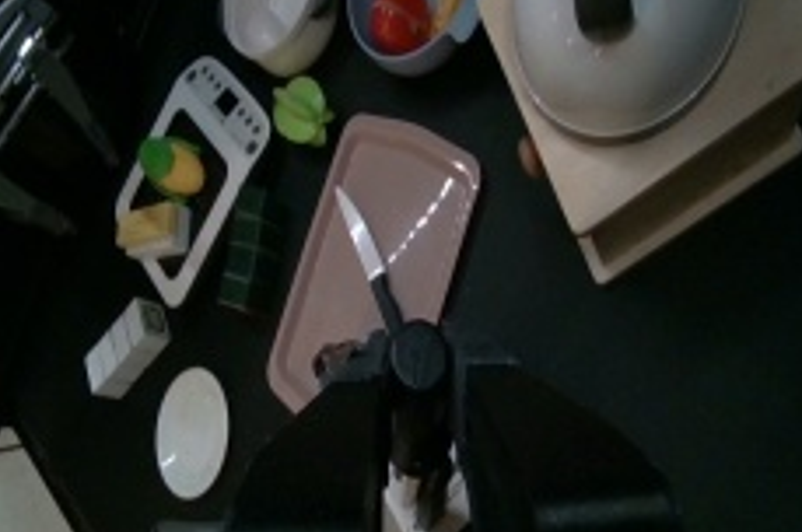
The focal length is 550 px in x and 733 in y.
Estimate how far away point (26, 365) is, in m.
0.745
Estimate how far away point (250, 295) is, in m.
0.530
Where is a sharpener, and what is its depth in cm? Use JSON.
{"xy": [124, 344], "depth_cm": 59.7}
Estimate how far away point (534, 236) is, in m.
0.441
